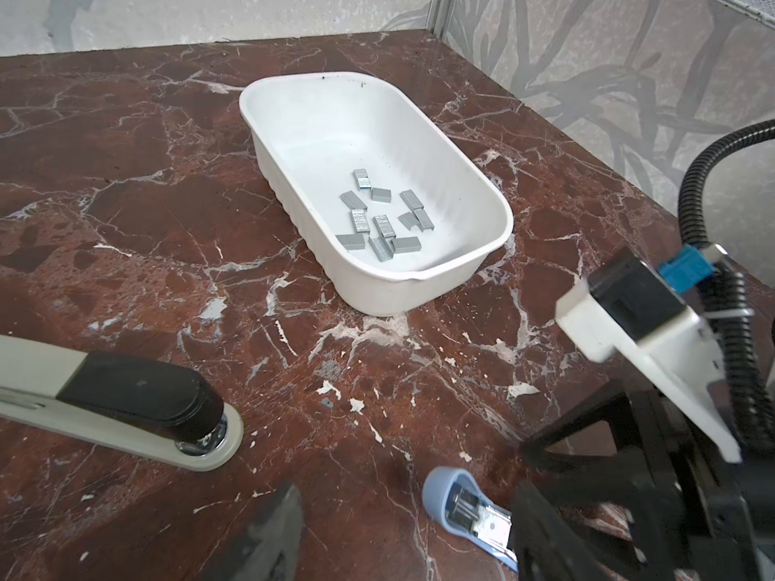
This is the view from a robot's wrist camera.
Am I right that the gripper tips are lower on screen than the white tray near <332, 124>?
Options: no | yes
yes

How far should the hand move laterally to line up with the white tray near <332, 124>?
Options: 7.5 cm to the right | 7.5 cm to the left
7.5 cm to the left

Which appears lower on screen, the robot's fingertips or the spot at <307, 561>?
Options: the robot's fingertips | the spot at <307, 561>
the spot at <307, 561>

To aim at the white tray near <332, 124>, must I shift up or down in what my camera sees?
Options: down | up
up

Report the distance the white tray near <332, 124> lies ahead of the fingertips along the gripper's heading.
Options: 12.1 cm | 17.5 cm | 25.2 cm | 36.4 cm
36.4 cm

